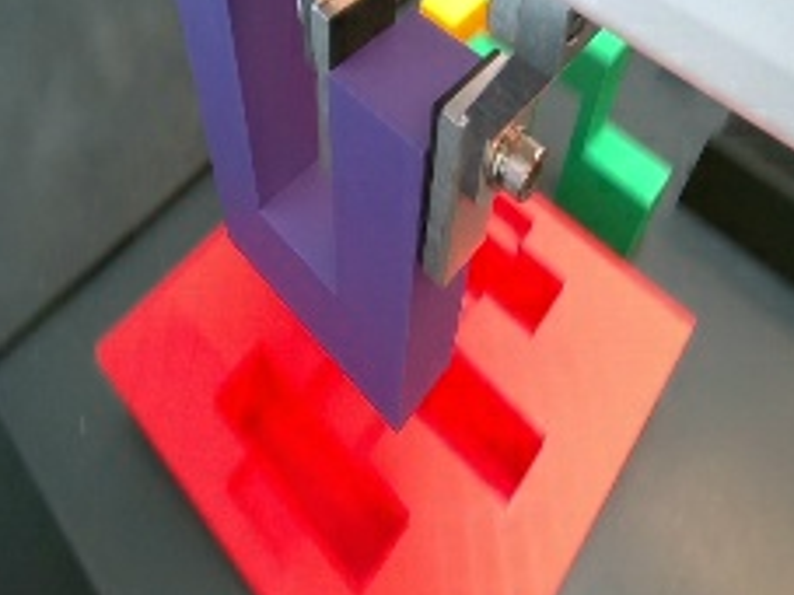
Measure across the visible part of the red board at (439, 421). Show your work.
Physical size ≈ 24.1 cm
Edges: (238, 564), (641, 279)
Apparent size = √((641 − 238)² + (564 − 279)²) = 494 px
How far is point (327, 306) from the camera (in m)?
0.190
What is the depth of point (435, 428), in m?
0.316
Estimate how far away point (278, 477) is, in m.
0.268
